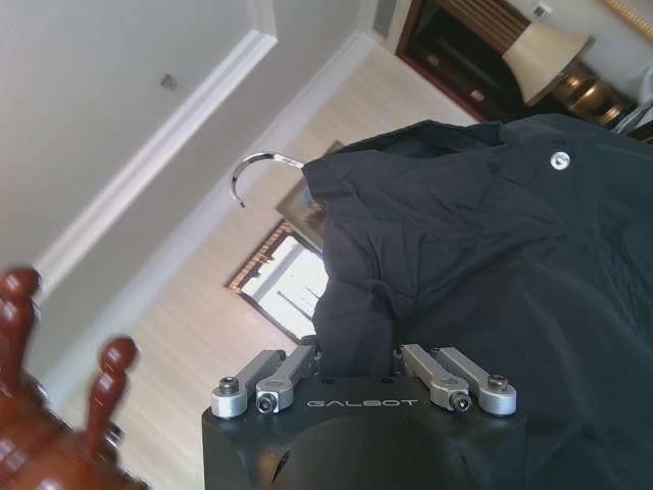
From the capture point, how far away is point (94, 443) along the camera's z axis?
1.159ft
